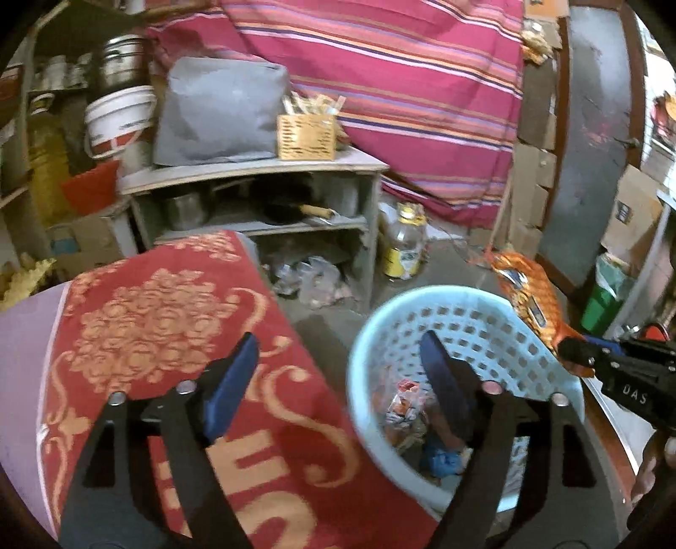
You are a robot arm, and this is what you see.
Depth of the light blue perforated basket at x=473, y=308 from the viewer in metres?
=> 0.288 m
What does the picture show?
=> A cluttered room with a red patterned cloth in front, a light blue basket holding some wrappers, a low shelf with pots and containers, and a striped pink curtain behind, with black gripper parts in the foreground and another gripper holding an orange packet at the right.
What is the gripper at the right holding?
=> A shiny orange packet.
How much extra distance from the camera does the red-clothed table at x=161, y=304 have compared with pixel x=140, y=352 in metres?
=> 0.063 m
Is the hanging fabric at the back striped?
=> Yes, it's striped.
